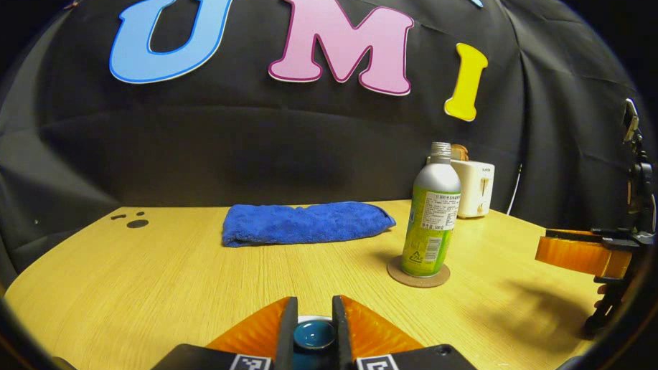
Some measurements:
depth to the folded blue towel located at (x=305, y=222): 44 centimetres
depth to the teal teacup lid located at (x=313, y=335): 9 centimetres
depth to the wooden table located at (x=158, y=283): 21 centimetres
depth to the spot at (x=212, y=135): 47 centimetres
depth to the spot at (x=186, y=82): 39 centimetres
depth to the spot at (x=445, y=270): 29 centimetres
